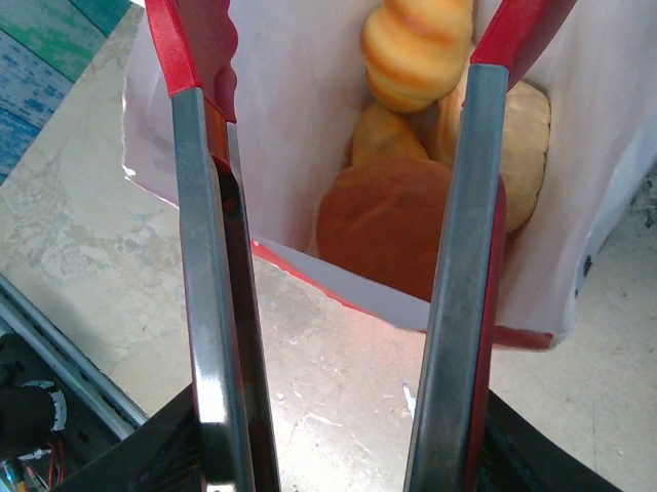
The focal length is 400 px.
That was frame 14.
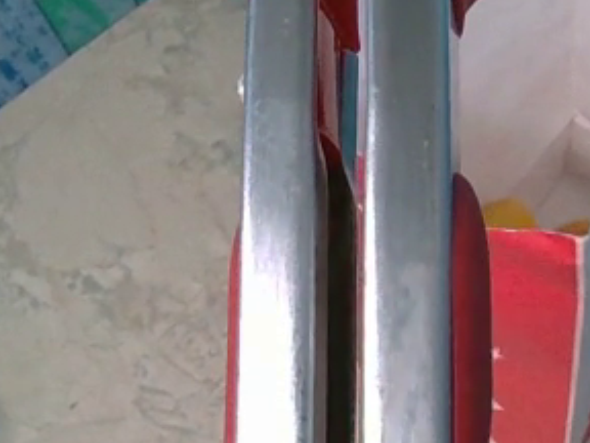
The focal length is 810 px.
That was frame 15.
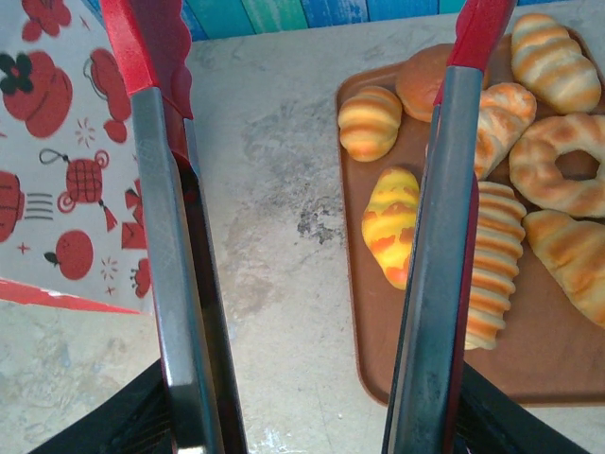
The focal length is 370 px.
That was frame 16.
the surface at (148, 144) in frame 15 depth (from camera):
24.6 inches
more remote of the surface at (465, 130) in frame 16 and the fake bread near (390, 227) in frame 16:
the fake bread near (390, 227) in frame 16
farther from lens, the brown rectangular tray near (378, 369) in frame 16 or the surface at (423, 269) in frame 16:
the brown rectangular tray near (378, 369) in frame 16
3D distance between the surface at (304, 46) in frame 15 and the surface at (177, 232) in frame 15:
19.4 inches
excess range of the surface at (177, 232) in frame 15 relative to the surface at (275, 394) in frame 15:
19.4 inches
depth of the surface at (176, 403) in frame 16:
2.6 inches
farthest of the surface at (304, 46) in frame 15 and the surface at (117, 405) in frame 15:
the surface at (117, 405) in frame 15
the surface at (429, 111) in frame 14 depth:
10.4 inches
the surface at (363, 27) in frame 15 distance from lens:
3.1 inches
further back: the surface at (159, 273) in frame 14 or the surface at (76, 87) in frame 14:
the surface at (76, 87) in frame 14
